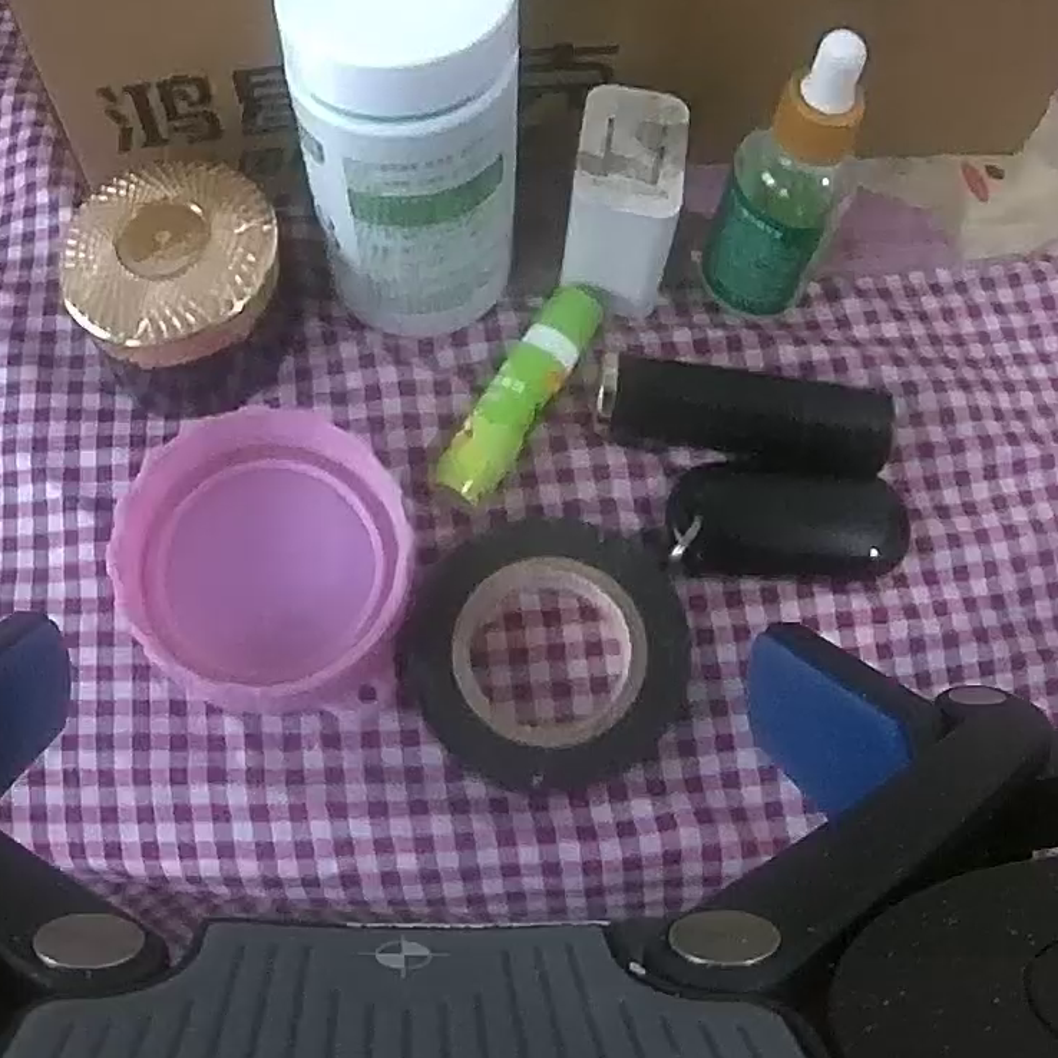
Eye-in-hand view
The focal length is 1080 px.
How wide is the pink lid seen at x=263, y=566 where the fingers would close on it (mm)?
About 80mm, judging by the image.

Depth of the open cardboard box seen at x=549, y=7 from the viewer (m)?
About 0.281m from the camera.

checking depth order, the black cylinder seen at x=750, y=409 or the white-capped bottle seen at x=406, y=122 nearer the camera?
The white-capped bottle is closer to the camera.

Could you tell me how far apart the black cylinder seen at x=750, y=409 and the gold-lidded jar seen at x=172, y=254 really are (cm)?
16.2cm

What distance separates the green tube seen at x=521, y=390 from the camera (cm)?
The depth is 29.6cm.

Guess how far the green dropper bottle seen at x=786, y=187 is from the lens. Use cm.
The green dropper bottle seen at x=786, y=187 sits about 26.9cm away.

